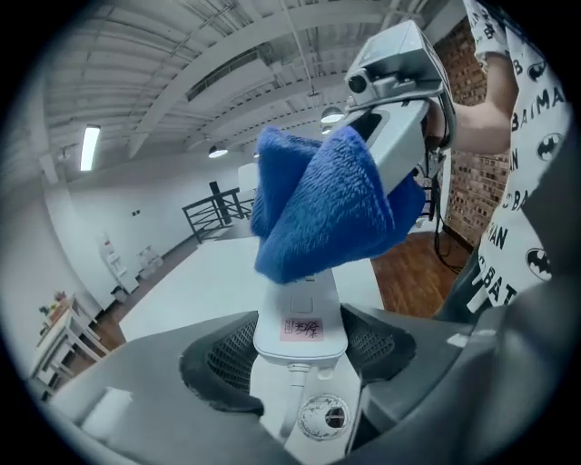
What is the true 3D distance from the cloth near (x=322, y=200) to the white power strip near (x=300, y=313)? Roughly is fine.
=> 67mm
What is the true 3D distance from the surface at (x=362, y=262) to the surface at (x=266, y=185)? Roughly is fine.
=> 324mm
What is the true 3D distance from the surface at (x=362, y=337) to the surface at (x=323, y=200)? Roughly is fine.
=> 73mm
What is the true 3D distance from the surface at (x=279, y=302) to the surface at (x=341, y=122)? Roughly is fine.
=> 196mm
Estimate the distance between the camera and the white power strip near (x=300, y=313). Roughly is fine.
=> 77mm
Along the camera's viewing axis, how much farther is the surface at (x=362, y=262) than the surface at (x=323, y=200)? Roughly is fine.
=> 253mm
